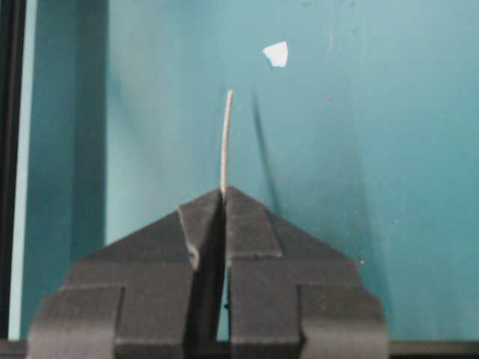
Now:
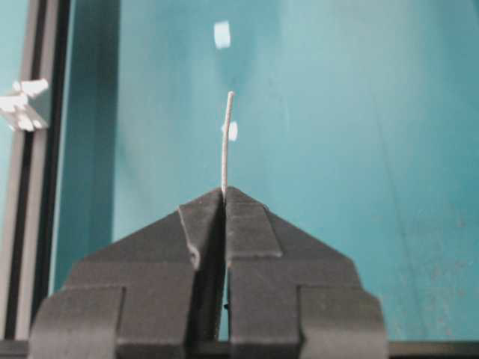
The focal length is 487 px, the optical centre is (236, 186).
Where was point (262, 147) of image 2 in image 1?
[327, 70]
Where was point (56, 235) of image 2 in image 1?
[27, 207]
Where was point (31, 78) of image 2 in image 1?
out of view
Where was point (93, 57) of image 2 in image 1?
out of view
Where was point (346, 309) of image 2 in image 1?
on the gripper
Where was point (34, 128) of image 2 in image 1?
out of view
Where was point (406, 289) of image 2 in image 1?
out of view
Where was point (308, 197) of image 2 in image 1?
[400, 145]
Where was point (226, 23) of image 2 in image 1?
out of view
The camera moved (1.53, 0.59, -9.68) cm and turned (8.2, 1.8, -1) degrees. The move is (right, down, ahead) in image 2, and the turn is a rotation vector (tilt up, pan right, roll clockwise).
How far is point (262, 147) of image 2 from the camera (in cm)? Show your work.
In image 1: (327, 70)
Lens distortion: small
Without the rotation = (327, 70) rotated by (-8.2, -1.8, 1) degrees = (311, 144)
Parallax in x = 311 − 262 = 49 px
Pixels from centre = 311 − 236 = 75 px
Depth = (focal length × move right − pixels from centre × move ahead) ÷ parallax = (487 × 1.53 − 75 × (-9.68)) ÷ 49 = (745.11 − (-726)) ÷ 49 = 1471.11 ÷ 49 = 30.0 cm
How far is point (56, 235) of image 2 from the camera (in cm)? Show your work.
In image 1: (27, 207)
Lens distortion: small
Without the rotation = (27, 207) rotated by (-8.2, -1.8, 1) degrees = (4, 275)
Parallax in x = 4 − 56 = -52 px
Pixels from centre = 4 − 236 = -232 px
Depth = (focal length × move right − pixels from centre × move ahead) ÷ parallax = (487 × 1.53 − (-232) × (-9.68)) ÷ (-52) = (745.11 − 2245.76) ÷ (-52) = -1500.65 ÷ (-52) = 28.9 cm
